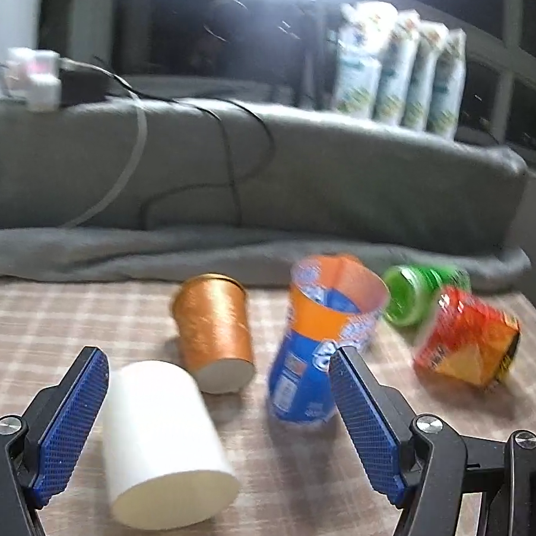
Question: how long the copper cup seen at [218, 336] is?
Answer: It's about 10.3 centimetres long.

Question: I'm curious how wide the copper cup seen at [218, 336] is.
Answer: It's about 6.0 centimetres across.

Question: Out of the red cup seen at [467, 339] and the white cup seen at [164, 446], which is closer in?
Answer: Should be the white cup.

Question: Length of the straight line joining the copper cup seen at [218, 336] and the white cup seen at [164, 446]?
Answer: About 11.7 centimetres, straight-line.

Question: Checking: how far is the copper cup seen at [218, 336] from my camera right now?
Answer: 27.6 centimetres or so.

